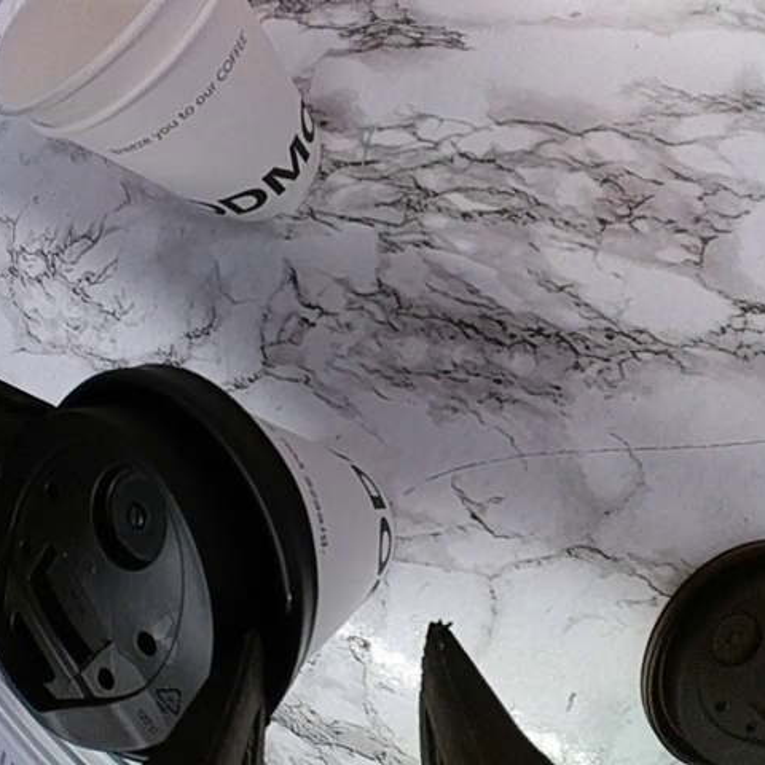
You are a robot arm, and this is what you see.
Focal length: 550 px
> Which direction, right or left, is a sideways-moving arm going if it passes over the round black plastic lid at (751, 665) before the lidless white cup at (174, 88)? Format: JSON
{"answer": "left"}
> If objects in the photo were listed from top to bottom, which of the lidless white cup at (174, 88) or the round black plastic lid at (751, 665) would come earlier? Format: JSON
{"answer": "the lidless white cup"}
> If someone wants the gripper to touch the lidless white cup at (174, 88), which way, left or right, should they move it in the camera's view? Format: JSON
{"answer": "left"}
